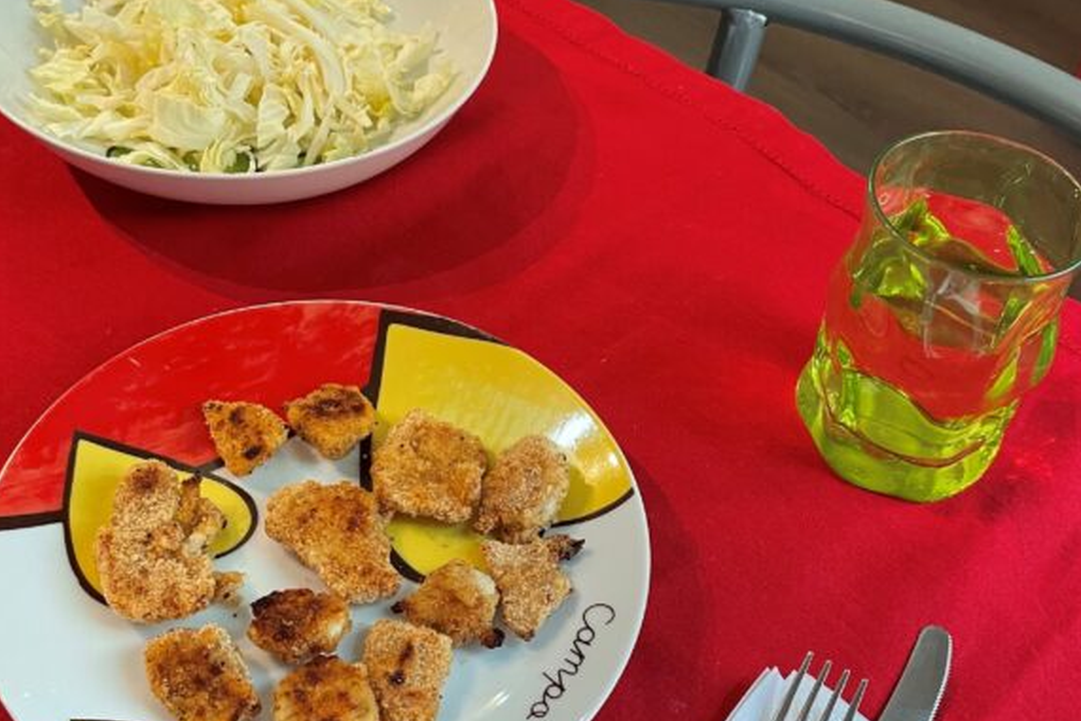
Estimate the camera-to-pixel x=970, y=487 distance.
0.734 m
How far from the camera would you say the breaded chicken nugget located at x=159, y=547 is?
0.636 m
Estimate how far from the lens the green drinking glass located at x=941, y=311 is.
0.674 m
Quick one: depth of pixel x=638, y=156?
0.858 m
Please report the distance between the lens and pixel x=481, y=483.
0.682 m
